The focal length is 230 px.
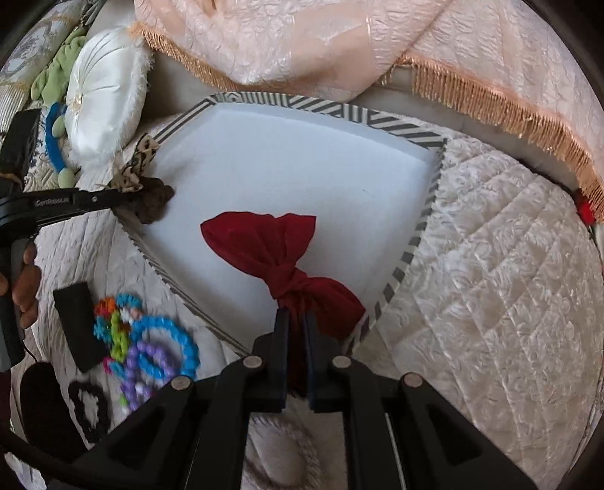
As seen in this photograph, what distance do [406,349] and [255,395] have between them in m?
0.102

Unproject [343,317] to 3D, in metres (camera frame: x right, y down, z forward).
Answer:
(0.030, 0.035, 0.128)

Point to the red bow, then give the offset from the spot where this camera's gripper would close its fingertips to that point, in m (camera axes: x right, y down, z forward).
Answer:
[280, 256], offset (-0.008, -0.037, 0.011)

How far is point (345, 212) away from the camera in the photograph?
17.1cm

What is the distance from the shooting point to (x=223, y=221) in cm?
13.9

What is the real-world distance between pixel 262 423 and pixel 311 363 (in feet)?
0.250

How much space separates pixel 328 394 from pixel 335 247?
0.359 ft

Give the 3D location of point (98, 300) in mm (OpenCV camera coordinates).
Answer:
(-209, 46, 181)

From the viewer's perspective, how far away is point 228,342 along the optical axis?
12.8cm

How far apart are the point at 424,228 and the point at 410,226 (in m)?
0.017

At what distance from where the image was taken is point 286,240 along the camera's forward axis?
141mm

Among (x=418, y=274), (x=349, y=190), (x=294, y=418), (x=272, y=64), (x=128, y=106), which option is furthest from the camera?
(x=128, y=106)

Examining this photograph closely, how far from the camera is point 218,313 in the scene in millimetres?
152

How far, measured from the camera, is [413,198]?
166 millimetres

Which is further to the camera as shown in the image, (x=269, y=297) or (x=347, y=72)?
(x=347, y=72)

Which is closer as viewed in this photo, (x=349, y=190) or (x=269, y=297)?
(x=269, y=297)

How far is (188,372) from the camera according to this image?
0.132 meters

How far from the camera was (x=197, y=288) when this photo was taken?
0.165m

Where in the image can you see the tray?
(287, 103)
